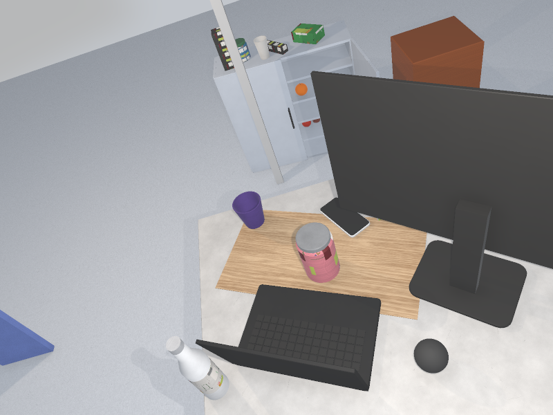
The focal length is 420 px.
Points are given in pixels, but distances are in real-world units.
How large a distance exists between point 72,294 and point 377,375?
2.162 metres

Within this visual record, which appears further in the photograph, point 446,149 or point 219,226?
point 219,226

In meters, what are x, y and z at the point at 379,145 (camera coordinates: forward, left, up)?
(0.797, -0.194, 0.117)

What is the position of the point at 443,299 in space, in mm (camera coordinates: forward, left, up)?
(946, -375, -207)

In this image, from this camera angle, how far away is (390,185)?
2.831 feet

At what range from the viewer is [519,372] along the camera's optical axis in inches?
32.35

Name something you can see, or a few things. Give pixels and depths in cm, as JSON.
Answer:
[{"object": "bottle", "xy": [198, 369], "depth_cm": 83.9}, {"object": "ball", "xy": [430, 355], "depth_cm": 82.3}, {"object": "monitor", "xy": [444, 169], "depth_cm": 75.4}, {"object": "jar", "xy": [317, 252], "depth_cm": 97.4}]

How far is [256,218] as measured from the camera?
1.209 metres

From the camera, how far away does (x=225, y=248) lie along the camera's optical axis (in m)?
1.227

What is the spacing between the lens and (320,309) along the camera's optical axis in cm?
100.6

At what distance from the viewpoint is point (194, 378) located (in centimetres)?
84.7

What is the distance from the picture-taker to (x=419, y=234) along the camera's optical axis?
3.571ft

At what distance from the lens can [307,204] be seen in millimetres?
1259

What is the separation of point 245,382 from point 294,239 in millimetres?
401

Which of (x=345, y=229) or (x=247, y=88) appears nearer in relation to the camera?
(x=345, y=229)

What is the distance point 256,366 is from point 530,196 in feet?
2.065

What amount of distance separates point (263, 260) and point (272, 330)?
219 mm
